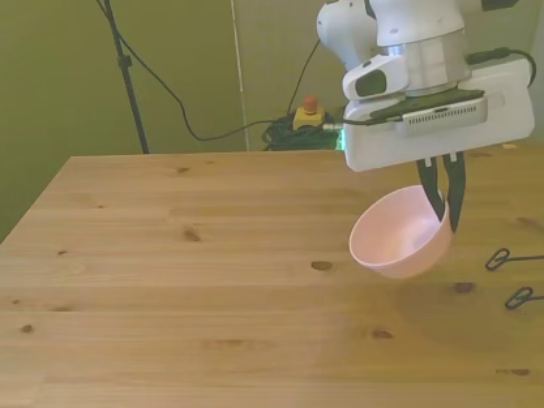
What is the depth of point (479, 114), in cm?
53.1
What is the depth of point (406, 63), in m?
0.498
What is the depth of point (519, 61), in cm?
52.4
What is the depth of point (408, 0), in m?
0.477
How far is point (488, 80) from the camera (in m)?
0.519
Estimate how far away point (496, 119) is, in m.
0.531
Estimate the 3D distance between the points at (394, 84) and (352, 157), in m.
0.091
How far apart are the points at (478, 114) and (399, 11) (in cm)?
13.5
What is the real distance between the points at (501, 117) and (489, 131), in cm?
1.7
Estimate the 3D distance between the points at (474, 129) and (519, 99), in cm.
5.2
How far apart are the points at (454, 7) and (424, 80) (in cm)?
7.4
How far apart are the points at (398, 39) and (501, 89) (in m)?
0.120
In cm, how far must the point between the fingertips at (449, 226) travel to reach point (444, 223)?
1.6
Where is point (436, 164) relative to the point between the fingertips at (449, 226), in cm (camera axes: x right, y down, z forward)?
-2.4, -6.9, -3.5
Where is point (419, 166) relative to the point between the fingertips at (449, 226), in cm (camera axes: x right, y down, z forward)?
-4.2, -6.8, -3.3
